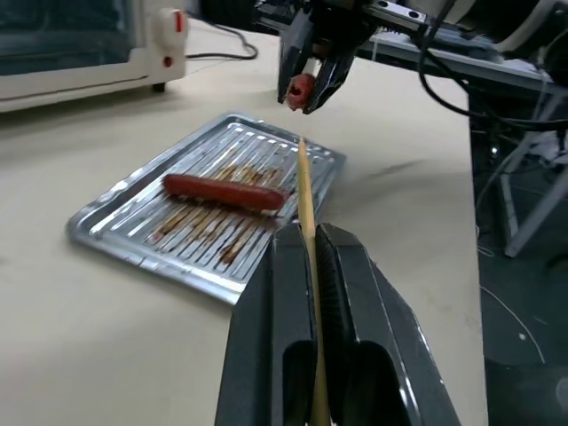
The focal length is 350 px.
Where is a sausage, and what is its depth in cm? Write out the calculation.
Location: (222, 191)
Endpoints: (162, 181), (284, 203)
Size in the image = √((284 - 162)² + (203 - 181)²) = 124 px
Actual size ≈ 9.3 cm
Depth = focal length × actual size / size in the image = 350 × 9.3 / 124 = 26.3 cm
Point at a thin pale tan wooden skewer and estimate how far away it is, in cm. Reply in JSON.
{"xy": [306, 209], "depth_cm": 11.0}
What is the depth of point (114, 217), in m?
0.23
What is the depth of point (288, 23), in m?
0.25
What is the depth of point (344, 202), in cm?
29.2
